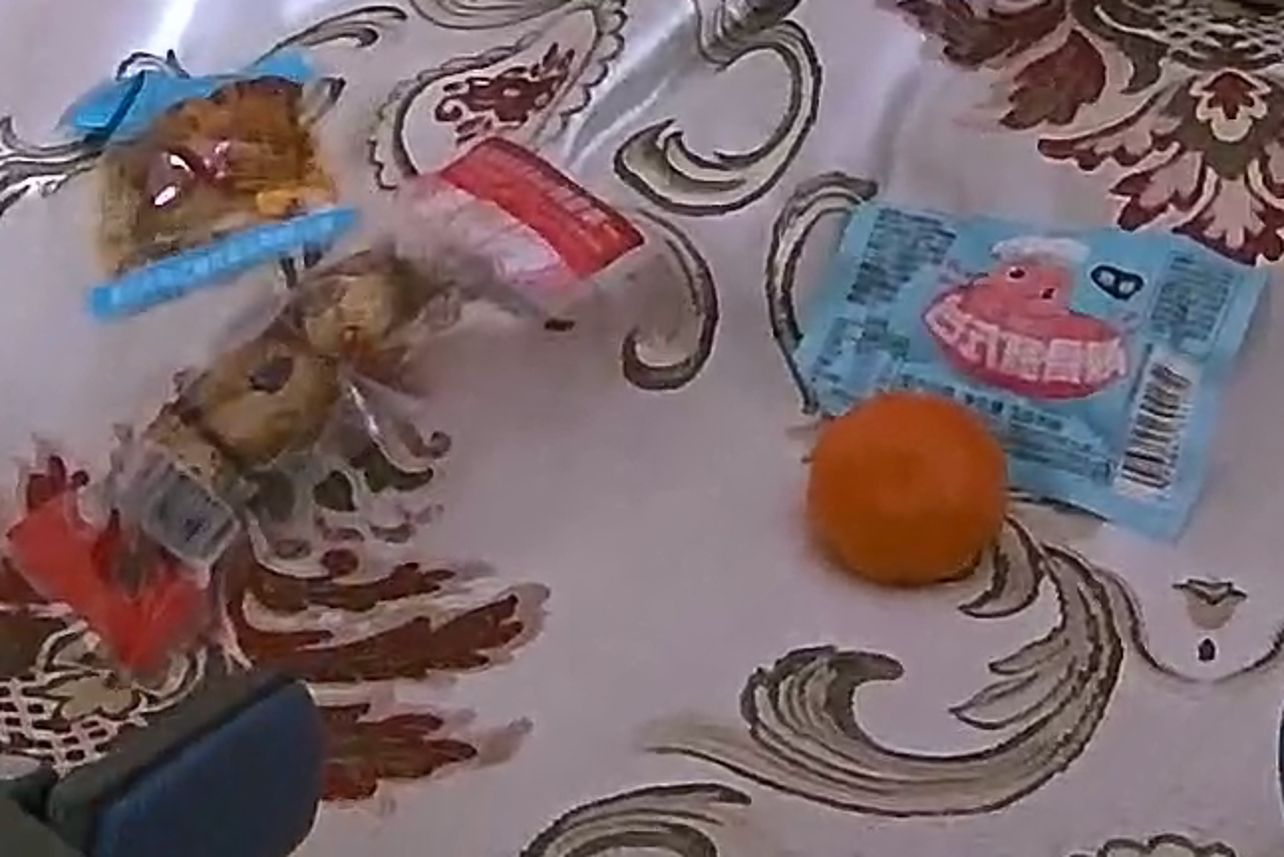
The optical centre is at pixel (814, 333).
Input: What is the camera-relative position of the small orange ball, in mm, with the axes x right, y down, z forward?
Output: (18, 28, 271)
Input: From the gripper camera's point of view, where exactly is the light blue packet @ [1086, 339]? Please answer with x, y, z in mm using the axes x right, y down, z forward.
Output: (58, 3, 301)
